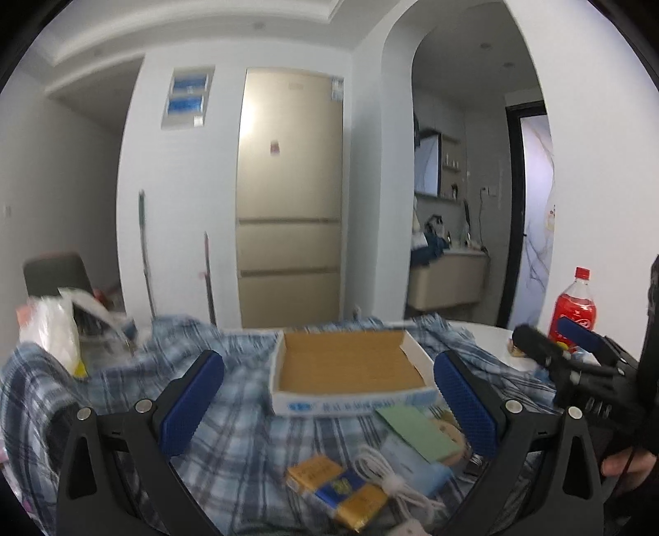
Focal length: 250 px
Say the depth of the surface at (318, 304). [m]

1.32 m

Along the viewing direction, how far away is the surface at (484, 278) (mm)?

1781 mm

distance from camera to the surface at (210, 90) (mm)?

1256 mm

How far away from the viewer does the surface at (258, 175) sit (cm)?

108 cm

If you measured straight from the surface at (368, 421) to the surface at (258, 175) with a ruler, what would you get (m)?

1.10 m

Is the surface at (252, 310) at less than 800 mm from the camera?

No

